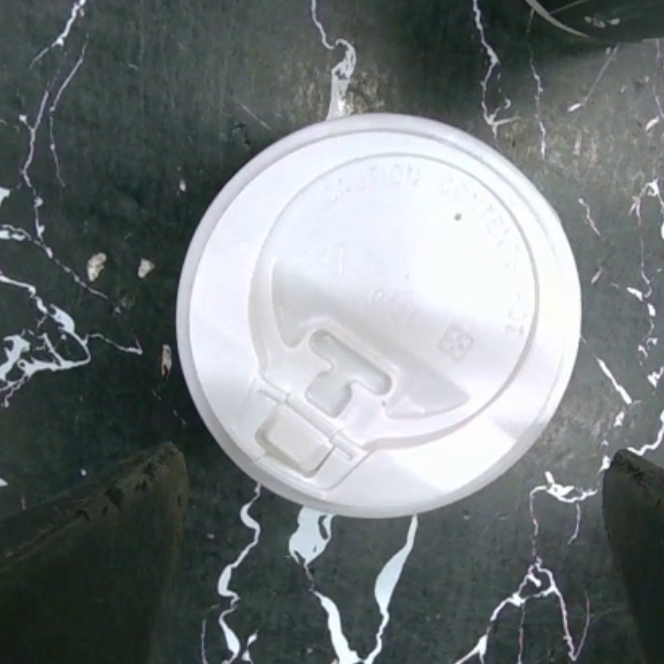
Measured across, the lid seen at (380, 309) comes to 8.5 cm.
